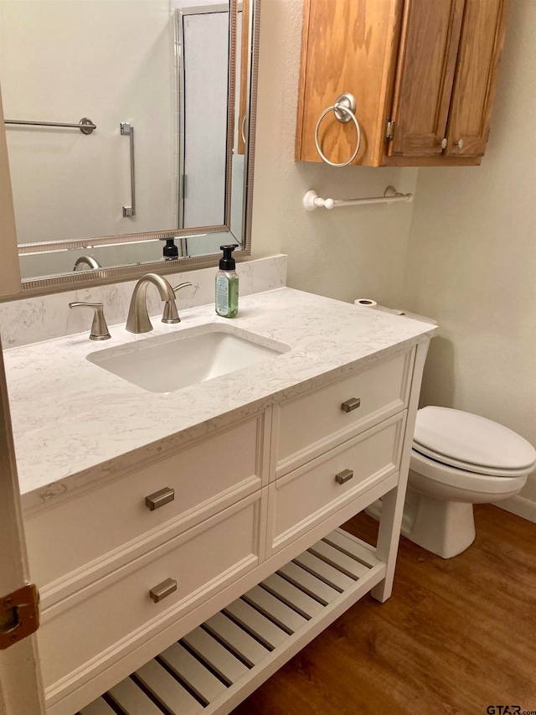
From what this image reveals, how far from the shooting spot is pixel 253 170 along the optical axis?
1.68m

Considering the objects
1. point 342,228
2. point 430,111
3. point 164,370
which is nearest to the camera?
point 164,370

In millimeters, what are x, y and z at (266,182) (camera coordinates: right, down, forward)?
(-4, -511, 1751)

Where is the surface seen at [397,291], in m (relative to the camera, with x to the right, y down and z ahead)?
(0.54, -0.28, 2.51)

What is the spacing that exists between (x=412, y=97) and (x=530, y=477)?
145 centimetres

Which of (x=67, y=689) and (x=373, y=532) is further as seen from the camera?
(x=373, y=532)

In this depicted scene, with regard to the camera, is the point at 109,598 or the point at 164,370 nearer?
the point at 109,598

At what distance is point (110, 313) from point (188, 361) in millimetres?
218

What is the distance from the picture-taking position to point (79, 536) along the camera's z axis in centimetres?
91

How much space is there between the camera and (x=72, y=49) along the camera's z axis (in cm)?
125

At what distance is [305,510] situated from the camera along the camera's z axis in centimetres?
137

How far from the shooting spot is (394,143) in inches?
64.8

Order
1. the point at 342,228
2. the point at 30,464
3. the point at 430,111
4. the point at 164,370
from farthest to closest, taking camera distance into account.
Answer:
the point at 342,228 → the point at 430,111 → the point at 164,370 → the point at 30,464

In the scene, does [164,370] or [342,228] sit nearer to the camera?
[164,370]

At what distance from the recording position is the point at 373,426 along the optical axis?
58.6 inches

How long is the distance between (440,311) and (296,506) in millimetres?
1378

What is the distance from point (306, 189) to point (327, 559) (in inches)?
44.9

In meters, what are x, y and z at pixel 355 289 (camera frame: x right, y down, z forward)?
(0.33, -0.26, 2.26)

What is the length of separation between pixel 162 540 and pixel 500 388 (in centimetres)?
168

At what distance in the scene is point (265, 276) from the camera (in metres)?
1.78

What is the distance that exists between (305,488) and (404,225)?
4.66ft

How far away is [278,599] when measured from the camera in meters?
1.66

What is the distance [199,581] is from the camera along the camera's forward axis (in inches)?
45.4
